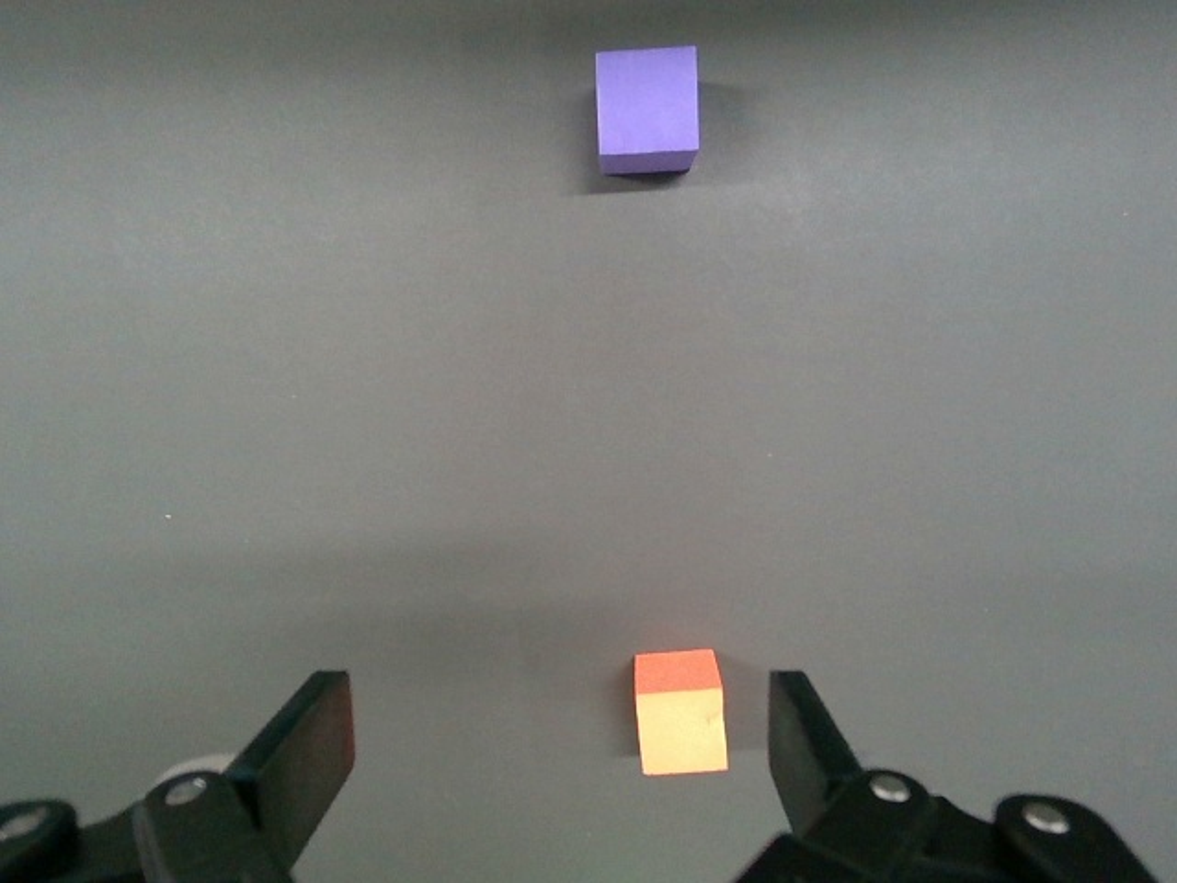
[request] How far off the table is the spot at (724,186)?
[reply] 0 mm
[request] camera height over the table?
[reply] 517 mm
